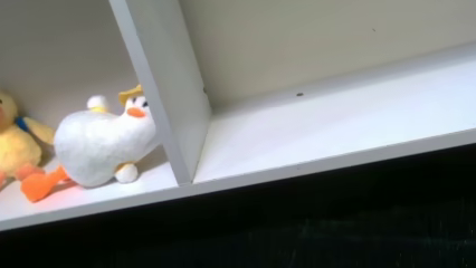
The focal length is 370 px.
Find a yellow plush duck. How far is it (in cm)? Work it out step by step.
Pixel: (8, 144)
Endpoints: (0, 189), (15, 103)
Size in pixels = sqrt((15 - 0)^2 + (189 - 103)^2) = 87 px
Actual size ≈ 10.9 cm
Depth = focal length * actual size / size in pixels = 370 * 10.9 / 87 = 46.4 cm
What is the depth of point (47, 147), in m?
0.483
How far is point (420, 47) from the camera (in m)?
0.437
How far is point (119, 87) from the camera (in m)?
0.461
